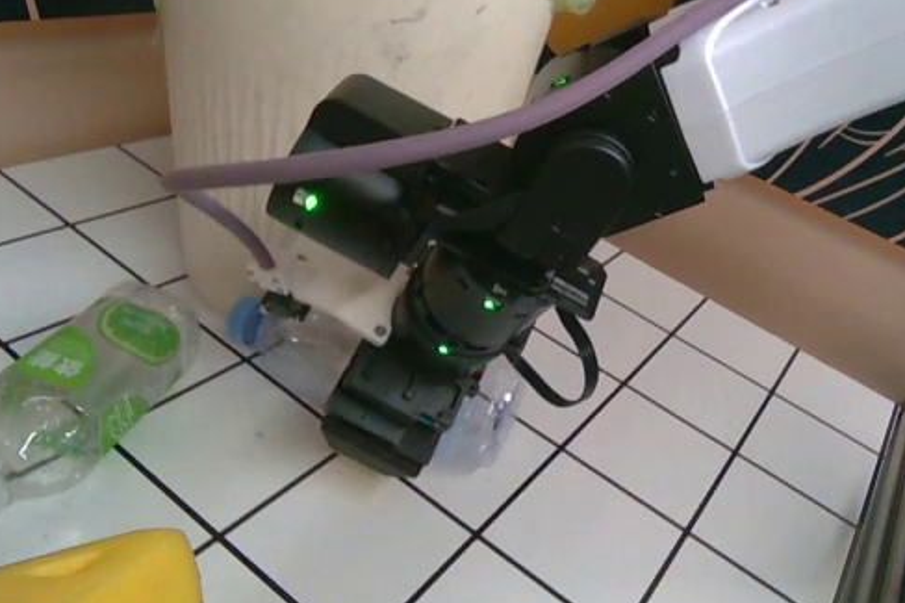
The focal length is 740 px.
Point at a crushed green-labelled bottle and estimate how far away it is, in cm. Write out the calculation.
Position in the image: (71, 397)
Endpoints: (23, 355), (101, 456)
Apparent span = sqrt((101 - 23)^2 + (456 - 355)^2) = 128 px
Physical span ≈ 6.6 cm
Distance from the camera = focal length * physical span / apparent span = 740 * 6.6 / 128 = 38.2 cm
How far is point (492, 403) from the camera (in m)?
0.52
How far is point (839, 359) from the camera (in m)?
0.76
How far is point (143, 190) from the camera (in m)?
0.62
